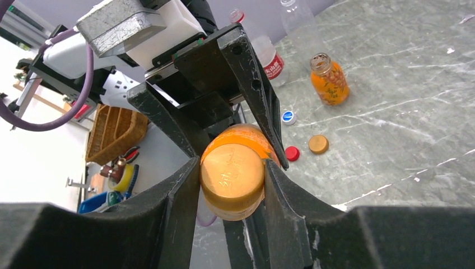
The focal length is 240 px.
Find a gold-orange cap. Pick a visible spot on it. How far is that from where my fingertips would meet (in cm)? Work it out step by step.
Where the fingertips would meet: at (232, 164), depth ≈ 14.9 cm
Gold-orange cap: at (231, 173), depth ≈ 13.3 cm
Ahead = object depth - fingertip depth = 13.3 - 14.9 = -1.6 cm
Right of the fingertips ≈ 0.0 cm
Down from the fingertips ≈ 0.3 cm
Total distance = √(ahead² + right² + down²) = √((-1.6)² + 0.0² + 0.3²) = 1.6 cm
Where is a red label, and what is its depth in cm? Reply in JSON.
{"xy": [274, 67], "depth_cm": 58.5}
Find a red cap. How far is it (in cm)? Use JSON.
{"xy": [292, 152], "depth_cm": 52.4}
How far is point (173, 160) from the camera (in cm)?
74.6
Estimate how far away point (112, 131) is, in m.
0.995
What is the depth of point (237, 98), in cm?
25.6
